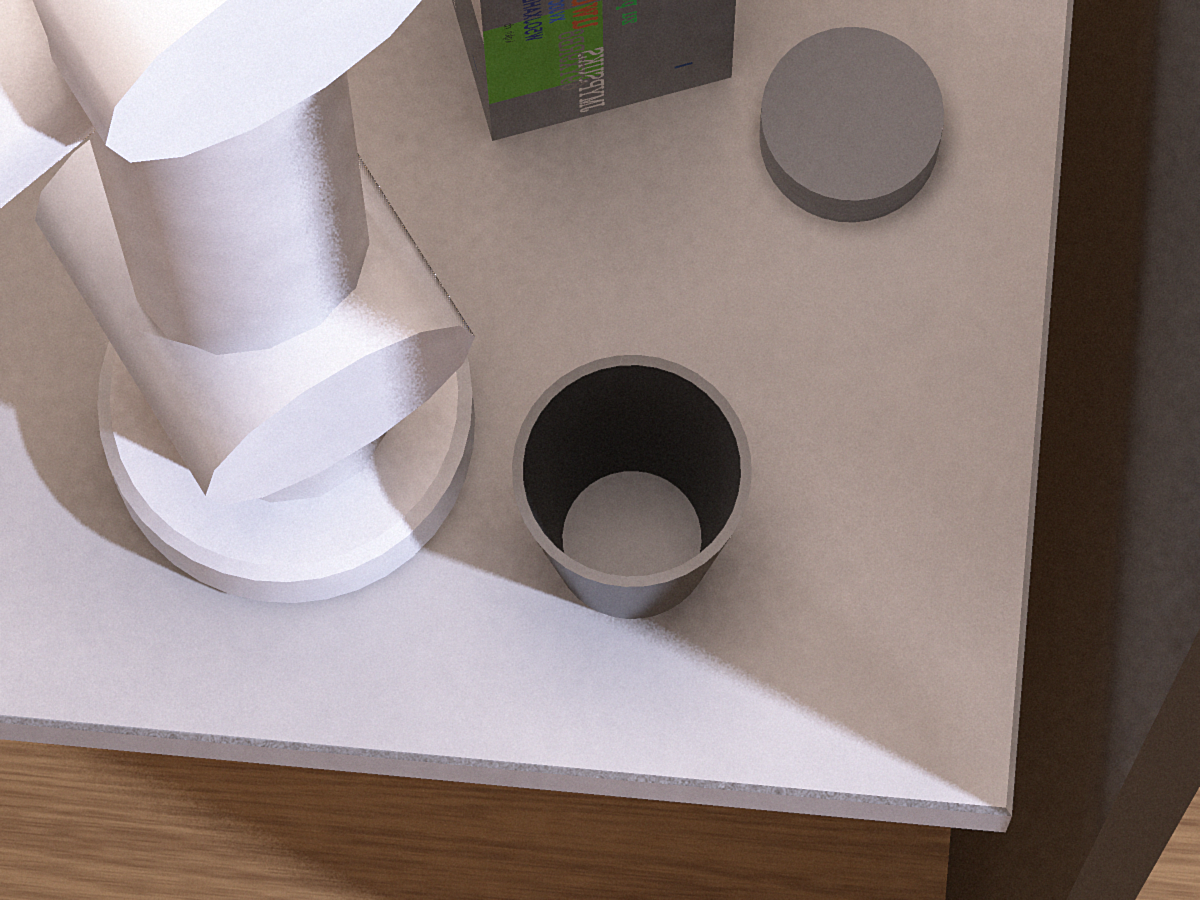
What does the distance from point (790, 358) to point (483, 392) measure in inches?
3.63

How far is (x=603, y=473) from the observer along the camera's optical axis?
149.4 centimetres

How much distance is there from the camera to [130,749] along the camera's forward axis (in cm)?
150.6

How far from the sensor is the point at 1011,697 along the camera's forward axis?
1.483m

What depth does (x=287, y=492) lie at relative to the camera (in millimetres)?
1455

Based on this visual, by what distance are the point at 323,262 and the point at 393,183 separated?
0.843 ft

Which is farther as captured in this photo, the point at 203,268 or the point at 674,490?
the point at 674,490

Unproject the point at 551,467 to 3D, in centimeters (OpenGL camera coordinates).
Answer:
(-1.4, -0.5, -145.5)

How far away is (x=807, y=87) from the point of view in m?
1.508

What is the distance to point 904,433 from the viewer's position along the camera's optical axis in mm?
1504

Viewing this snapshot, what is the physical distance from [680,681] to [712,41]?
7.44 inches

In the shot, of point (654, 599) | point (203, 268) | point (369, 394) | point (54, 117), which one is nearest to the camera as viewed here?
point (54, 117)

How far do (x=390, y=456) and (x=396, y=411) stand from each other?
9.4 centimetres

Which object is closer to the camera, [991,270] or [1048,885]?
[991,270]

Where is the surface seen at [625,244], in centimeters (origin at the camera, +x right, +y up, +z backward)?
(0.8, 6.2, -151.9)

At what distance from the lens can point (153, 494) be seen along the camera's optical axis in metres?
1.464

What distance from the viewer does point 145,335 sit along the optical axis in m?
1.329
